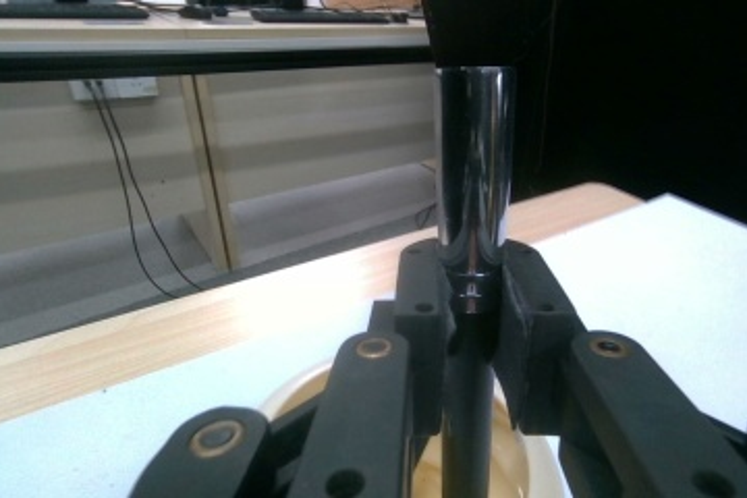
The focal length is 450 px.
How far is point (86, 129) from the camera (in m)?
1.060
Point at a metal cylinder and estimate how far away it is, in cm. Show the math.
Location: (476, 88)
Endpoints: (475, 67), (475, 312)
Size in the image = 312 - 67 = 245 px
Actual size ≈ 4.6 cm
Depth = focal length × actual size / size in the image = 450 × 4.6 / 245 = 8.4 cm
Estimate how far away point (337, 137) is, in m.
1.490
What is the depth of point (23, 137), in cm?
100.2
